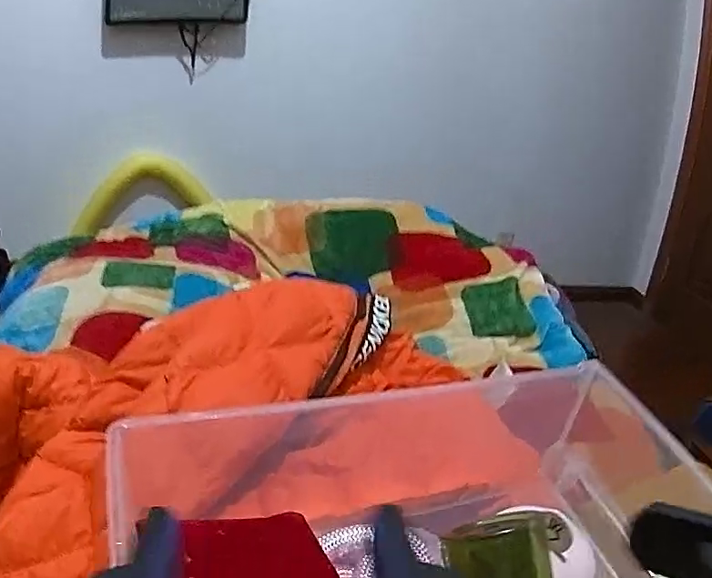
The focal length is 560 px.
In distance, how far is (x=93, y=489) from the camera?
0.268 metres

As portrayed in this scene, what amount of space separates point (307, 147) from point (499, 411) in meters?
1.568

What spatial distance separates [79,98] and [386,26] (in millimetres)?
954

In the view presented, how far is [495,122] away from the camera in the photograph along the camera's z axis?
1917mm

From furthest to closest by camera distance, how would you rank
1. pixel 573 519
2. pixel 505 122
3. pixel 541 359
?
pixel 505 122
pixel 541 359
pixel 573 519

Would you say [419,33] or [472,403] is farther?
[419,33]

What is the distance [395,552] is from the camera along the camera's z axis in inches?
3.88

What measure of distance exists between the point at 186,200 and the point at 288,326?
1.407 metres

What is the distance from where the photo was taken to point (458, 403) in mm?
264

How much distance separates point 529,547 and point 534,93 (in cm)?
201.8

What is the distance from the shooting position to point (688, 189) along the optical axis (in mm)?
2139

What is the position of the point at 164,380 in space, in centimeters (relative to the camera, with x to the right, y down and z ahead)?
(-11.4, 5.4, 31.7)

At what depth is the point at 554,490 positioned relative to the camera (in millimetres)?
306

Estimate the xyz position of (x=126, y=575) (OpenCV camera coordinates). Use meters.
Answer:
(-0.041, 0.051, 0.084)

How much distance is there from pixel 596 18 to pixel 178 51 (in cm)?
153.3

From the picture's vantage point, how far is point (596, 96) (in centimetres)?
200.1

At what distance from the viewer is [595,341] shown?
2.100 m

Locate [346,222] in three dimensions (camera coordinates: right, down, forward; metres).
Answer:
(-0.015, -0.117, 0.980)

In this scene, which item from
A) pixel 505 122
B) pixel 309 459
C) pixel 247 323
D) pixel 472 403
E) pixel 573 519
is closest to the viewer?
pixel 309 459

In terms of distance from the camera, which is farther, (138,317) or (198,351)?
(138,317)

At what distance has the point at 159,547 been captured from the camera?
9.6cm

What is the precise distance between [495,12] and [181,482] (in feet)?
6.317

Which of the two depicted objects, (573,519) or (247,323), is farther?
(247,323)
